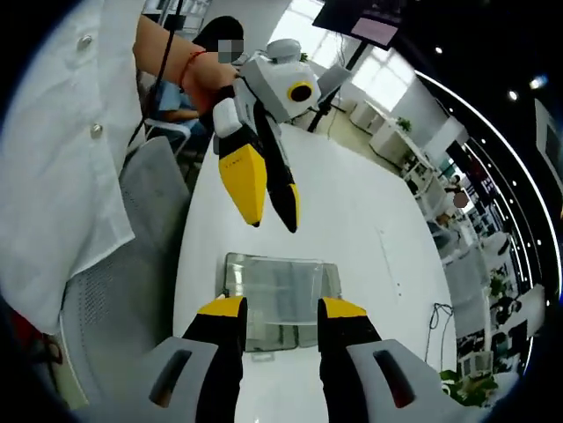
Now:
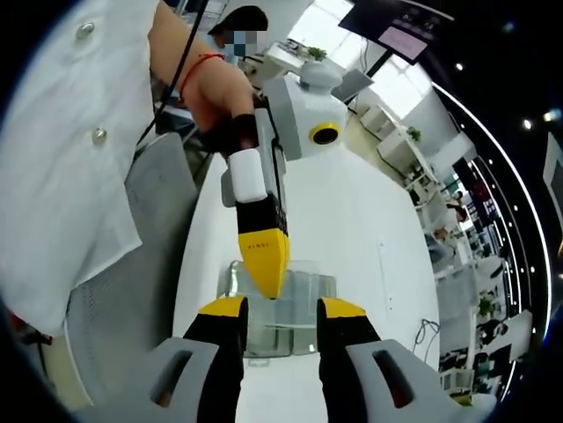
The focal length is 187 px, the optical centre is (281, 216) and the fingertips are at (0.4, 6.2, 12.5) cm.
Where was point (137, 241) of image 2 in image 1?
[131, 233]
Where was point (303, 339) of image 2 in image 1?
[309, 333]
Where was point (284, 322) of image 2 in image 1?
[287, 319]
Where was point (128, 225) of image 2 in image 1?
[122, 216]
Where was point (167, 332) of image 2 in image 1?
[167, 333]
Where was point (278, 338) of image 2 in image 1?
[282, 332]
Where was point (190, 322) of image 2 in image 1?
[189, 323]
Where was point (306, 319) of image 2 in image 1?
[309, 315]
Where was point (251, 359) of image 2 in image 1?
[254, 354]
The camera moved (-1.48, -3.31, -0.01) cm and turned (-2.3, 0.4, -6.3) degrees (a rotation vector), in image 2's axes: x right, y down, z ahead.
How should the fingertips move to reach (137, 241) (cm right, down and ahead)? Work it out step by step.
Same point in image 1: (131, 233)
Lens distortion: too large to triangulate
Depth by eye ~ 16.5 cm
Right of the camera ~ -16.5 cm
Down from the camera ~ 2.9 cm
Offset = (right, down, depth) - fingertips = (-16.5, 2.9, 16.5) - (0.4, 6.2, 12.5) = (-16.9, -3.3, 4.0) cm
Between the fingers? no
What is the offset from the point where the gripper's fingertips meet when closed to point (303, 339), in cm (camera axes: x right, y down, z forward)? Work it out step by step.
Same point in image 1: (309, 333)
Lens distortion: too large to triangulate
Depth by eye ~ 29.0 cm
Right of the camera ~ 4.1 cm
Down from the camera ~ 23.0 cm
Offset = (right, down, depth) - fingertips = (4.1, 23.0, 29.0) - (0.4, 6.2, 12.5) = (3.7, 16.8, 16.5) cm
Between the fingers? no
